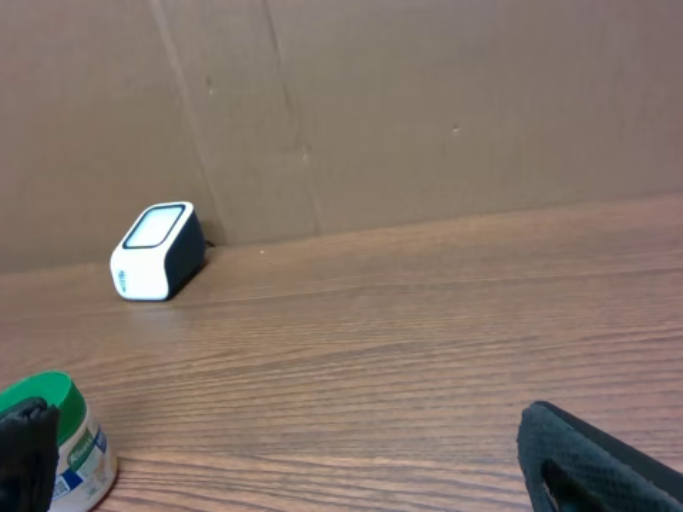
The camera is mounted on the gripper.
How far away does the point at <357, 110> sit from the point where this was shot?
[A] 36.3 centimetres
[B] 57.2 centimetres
[B] 57.2 centimetres
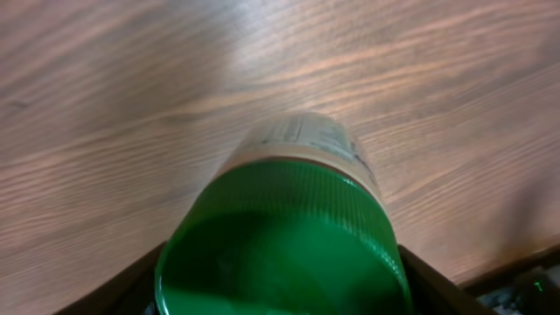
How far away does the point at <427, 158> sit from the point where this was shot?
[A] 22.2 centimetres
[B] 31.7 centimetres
[B] 31.7 centimetres
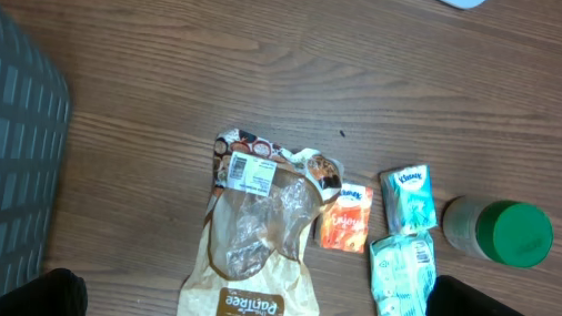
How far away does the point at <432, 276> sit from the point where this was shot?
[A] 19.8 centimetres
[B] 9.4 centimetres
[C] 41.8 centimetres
[C] 41.8 centimetres
